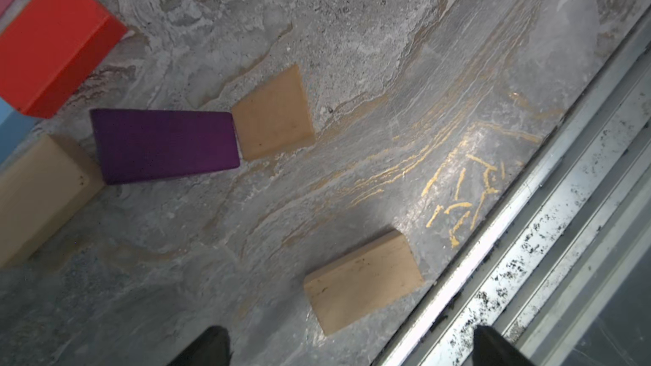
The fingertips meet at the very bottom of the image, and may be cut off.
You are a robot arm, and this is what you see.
| measured fingertip distance to the plain wood block located at (363, 280) (cm) | 5.6 |
